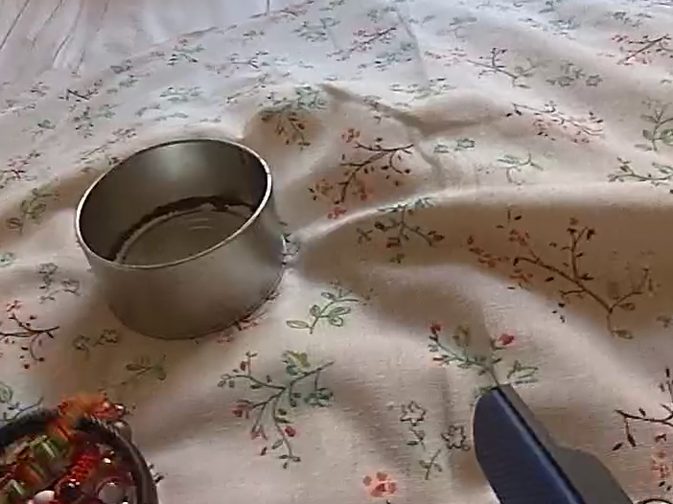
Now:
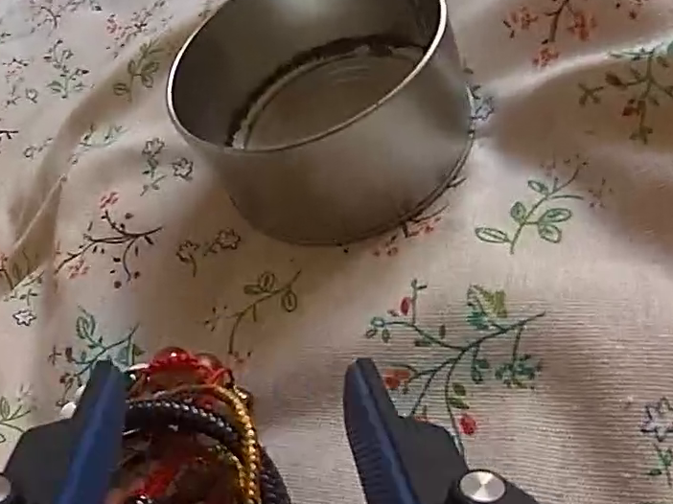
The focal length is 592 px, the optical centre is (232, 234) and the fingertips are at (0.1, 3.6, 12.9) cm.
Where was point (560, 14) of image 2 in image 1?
[348, 184]
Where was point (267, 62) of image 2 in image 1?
[137, 212]
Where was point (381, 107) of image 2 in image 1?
[222, 247]
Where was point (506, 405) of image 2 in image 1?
[313, 417]
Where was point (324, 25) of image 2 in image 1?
[180, 188]
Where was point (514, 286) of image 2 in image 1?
[312, 349]
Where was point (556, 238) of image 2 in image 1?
[340, 323]
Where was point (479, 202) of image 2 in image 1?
[289, 306]
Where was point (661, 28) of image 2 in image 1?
[416, 190]
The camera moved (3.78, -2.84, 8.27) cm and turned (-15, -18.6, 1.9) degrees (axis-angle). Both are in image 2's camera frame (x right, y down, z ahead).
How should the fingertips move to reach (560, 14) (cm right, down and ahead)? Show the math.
Match in image 1: (348, 184)
Lens distortion: too large to triangulate
Estimated depth ≈ 16.9 cm
Right of the camera ≈ 11.2 cm
Down from the camera ≈ -7.5 cm
Offset = (right, down, depth) − fingertips = (11.2, -7.5, 16.9) − (0.1, 3.6, 12.9) = (11.1, -11.1, 4.0) cm
Would closing now pinch that exact spot? no
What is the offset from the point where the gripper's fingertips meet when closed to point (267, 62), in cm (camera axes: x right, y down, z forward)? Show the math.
Match in image 1: (137, 212)
Lens distortion: small
Without the rotation = (137, 212) rotated by (15, 18.6, -1.9) degrees = (329, 50)
Shift in x = 329 − 267 = 62 px
Pixels from centre = 329 − 232 = 97 px
Depth = (focal length × move right − pixels from centre × move ahead) / shift = (592 × 3.78 − 97 × 8.27) / 62 = (2237.76 − 802.19) / 62 = 1435.57 / 62 = 23.2 cm
Right of the camera ≈ 1.4 cm
Down from the camera ≈ -7.0 cm
Offset = (right, down, depth) − fingertips = (1.4, -7.0, 23.2) − (0.1, 3.6, 12.9) = (1.3, -10.6, 10.3) cm
Would closing now pinch that exact spot? no
